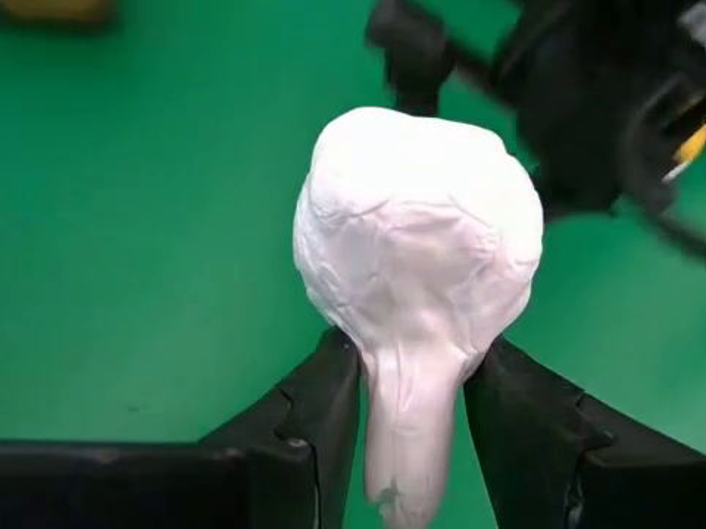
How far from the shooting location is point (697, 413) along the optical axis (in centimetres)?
32.2

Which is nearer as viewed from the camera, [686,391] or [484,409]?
[484,409]

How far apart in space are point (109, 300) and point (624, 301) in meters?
0.342

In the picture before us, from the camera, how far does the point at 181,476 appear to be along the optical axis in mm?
36

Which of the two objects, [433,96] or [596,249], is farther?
[596,249]

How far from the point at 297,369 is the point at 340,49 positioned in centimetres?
34.8

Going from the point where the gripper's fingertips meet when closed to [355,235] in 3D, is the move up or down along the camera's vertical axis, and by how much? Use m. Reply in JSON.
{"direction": "up", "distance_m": 0.026}

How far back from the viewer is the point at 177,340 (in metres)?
0.235

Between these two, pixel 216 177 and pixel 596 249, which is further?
pixel 596 249

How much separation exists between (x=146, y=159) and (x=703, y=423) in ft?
1.311

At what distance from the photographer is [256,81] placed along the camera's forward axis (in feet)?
1.083

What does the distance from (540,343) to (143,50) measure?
321 millimetres

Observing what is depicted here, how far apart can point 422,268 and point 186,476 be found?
0.199ft

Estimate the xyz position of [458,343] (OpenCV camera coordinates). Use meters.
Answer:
(0.021, 0.016, 0.094)

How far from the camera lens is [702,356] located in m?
0.350

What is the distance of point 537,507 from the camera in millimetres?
65

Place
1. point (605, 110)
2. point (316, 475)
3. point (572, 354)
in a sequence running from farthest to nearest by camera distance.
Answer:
point (572, 354) > point (605, 110) > point (316, 475)

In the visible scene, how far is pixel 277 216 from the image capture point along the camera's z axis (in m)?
0.286

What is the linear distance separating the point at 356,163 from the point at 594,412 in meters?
0.057

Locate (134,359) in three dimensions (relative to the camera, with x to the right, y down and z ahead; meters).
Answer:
(-0.103, 0.045, 0.225)

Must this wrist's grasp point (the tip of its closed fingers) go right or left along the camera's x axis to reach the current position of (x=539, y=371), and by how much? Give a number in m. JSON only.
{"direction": "right", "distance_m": 0.021}

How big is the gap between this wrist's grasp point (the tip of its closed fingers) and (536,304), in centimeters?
24.0

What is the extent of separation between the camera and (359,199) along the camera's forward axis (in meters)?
0.088

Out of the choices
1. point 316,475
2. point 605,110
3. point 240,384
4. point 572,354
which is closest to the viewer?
point 316,475

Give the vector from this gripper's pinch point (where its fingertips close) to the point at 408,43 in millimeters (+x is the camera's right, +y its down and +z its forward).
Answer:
(13, -117, 98)

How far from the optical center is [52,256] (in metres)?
0.234

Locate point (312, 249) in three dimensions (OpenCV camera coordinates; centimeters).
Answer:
(-0.8, -0.3, 9.7)
